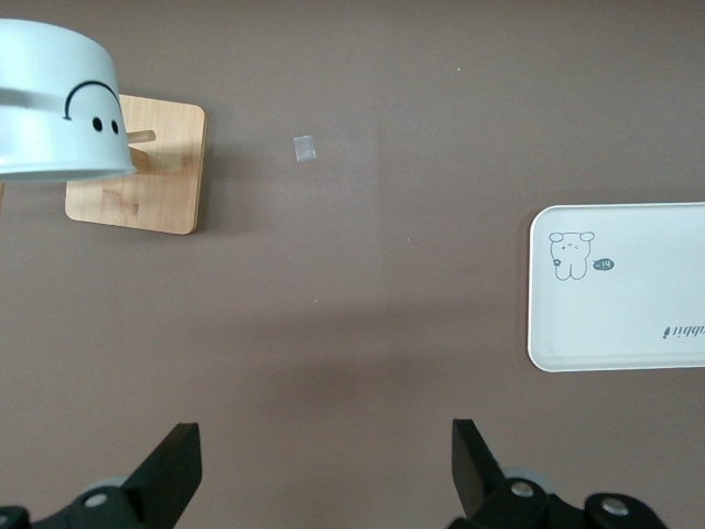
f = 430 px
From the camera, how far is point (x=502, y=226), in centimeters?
Around 54.9 cm

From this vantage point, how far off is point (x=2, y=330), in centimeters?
Around 55.0 cm

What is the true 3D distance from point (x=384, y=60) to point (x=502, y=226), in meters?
Around 0.256 m

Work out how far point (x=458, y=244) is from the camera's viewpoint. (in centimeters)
Around 55.1 cm

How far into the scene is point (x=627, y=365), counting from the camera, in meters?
Around 0.570 m

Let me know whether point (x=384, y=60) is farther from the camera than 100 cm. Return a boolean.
False

